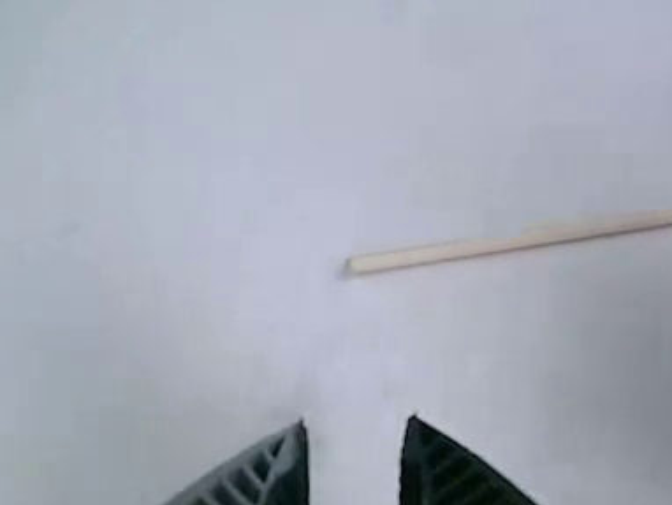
Input: In terms of distance from the camera, does the spot at <168, 143> exceed the spot at <29, 382>?
Output: yep
Input: Quick one: depth of the spot at <88, 470>?
Output: 232 mm
Input: Distance of the spot at <423, 55> from the lens?
Output: 314 mm
Input: Now find how far the spot at <88, 470> is from the spot at <168, 143>.
Output: 132 mm
Input: From this vantage point, how far off is the spot at <30, 456>?
Output: 238 mm
Input: Which lies at a shorter distance from the camera: the spot at <275, 115> or the spot at <553, 240>?
Output: the spot at <553, 240>
